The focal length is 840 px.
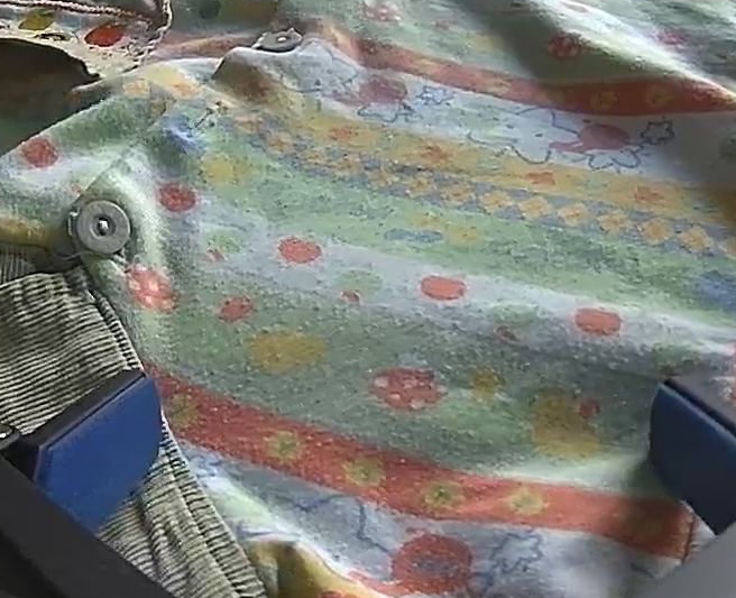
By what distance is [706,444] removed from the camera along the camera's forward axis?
0.116 metres

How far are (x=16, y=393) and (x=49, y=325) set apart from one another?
17 millimetres

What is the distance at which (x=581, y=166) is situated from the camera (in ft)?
0.675

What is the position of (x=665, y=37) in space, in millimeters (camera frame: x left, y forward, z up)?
(-95, 244, 82)

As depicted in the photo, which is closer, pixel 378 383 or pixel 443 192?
pixel 378 383

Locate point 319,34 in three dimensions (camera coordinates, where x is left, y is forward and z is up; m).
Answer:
(0.015, 0.240, 0.079)

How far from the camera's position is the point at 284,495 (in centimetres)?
15.2

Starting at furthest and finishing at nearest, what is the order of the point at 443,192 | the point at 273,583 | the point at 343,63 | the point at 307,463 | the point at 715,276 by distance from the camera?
the point at 343,63 > the point at 443,192 > the point at 715,276 > the point at 307,463 > the point at 273,583

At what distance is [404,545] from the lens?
0.146m

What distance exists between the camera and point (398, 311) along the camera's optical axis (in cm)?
17.8

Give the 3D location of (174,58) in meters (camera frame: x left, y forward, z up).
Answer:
(0.060, 0.244, 0.072)

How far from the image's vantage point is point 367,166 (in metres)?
0.209

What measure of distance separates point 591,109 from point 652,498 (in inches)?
4.66

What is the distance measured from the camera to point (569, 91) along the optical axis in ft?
0.747

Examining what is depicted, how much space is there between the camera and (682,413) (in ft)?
0.421

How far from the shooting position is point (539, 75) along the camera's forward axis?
233 mm

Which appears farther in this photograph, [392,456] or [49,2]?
[49,2]

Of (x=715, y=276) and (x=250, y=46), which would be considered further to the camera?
(x=250, y=46)

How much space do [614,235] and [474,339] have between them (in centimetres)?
4.5

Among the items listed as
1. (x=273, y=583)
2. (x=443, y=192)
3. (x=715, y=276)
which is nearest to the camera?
(x=273, y=583)

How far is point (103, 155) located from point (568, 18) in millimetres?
144

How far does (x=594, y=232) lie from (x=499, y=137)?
0.138 feet
